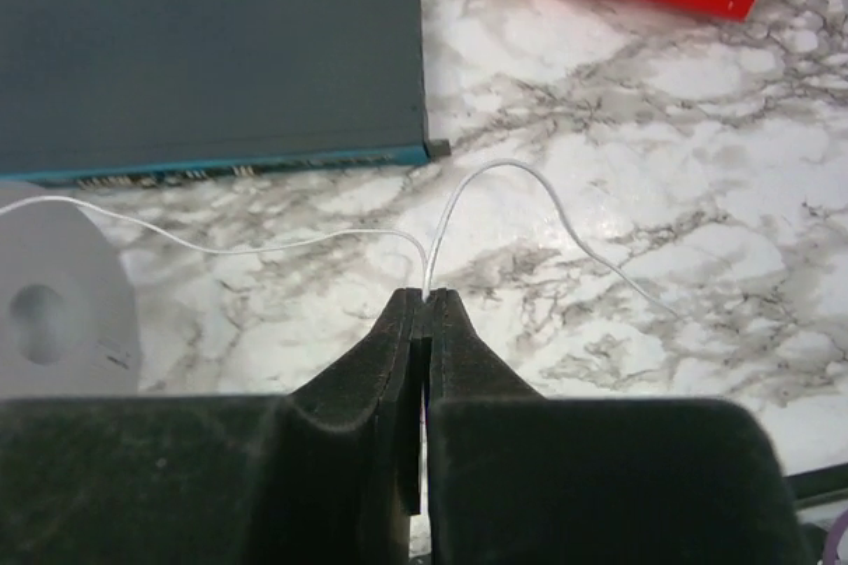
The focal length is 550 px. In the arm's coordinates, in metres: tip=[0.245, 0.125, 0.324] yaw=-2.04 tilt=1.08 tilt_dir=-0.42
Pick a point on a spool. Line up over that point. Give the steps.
Spool: at (70, 333)
Spot straight below the gripper: (480, 333)
Offset right in the picture ~ -0.292 m
Offset up in the picture ~ 0.002 m
Picture right, in the arm's axes = (cos(yaw), sin(yaw)) = (cos(-2.04), sin(-2.04)) = (-0.452, -0.892)
Picture up, in the arm's axes = (-sin(yaw), cos(yaw)) = (0.892, -0.452)
Move = offset right * picture right + offset up * picture up = -0.292 * (-0.452, -0.892) + 0.002 * (0.892, -0.452) = (0.134, 0.260) m
Target = tip + move = (0.245, 0.125) + (0.134, 0.260) = (0.379, 0.385) m
Length of the move = sqrt(0.134**2 + 0.260**2) = 0.292 m
Lined up before moving (within 0.02 m)? 0.292 >= 0.02, so no
